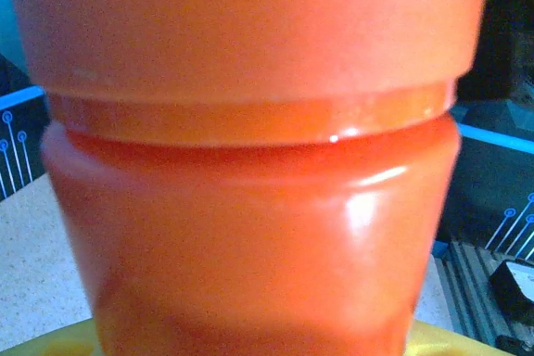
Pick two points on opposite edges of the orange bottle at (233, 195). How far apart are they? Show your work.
Actual size: about 5.3 cm
Endpoints: (57, 195), (443, 195)
Size in pixels = 443 - 57 = 386 px
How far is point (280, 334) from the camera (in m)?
0.048
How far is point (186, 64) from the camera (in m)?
0.038
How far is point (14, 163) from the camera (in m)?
0.568
